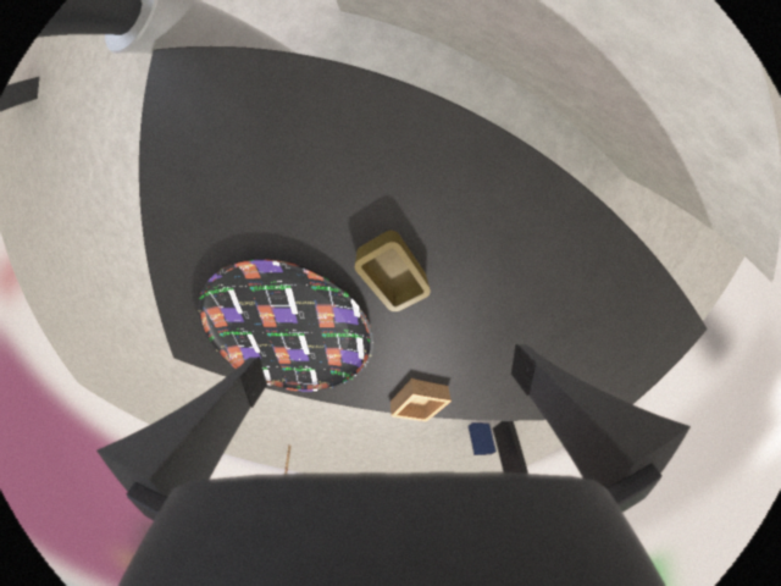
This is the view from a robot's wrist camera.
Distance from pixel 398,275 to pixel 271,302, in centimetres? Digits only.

16.6

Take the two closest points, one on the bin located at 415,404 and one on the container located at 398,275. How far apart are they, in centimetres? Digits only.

18.1

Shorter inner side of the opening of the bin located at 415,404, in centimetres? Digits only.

6.3

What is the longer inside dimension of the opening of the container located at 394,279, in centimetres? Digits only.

6.7

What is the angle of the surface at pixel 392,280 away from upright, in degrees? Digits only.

89

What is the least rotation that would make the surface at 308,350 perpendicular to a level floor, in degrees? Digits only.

90

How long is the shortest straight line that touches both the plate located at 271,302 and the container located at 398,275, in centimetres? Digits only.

3.0

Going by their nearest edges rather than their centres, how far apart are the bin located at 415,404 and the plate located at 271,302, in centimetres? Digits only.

9.4

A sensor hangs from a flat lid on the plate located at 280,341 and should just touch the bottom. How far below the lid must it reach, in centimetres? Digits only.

1.7

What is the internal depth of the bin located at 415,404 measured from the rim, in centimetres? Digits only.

2.5

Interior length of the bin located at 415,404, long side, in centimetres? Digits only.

7.2

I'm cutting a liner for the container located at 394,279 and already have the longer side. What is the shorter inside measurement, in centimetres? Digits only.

4.0

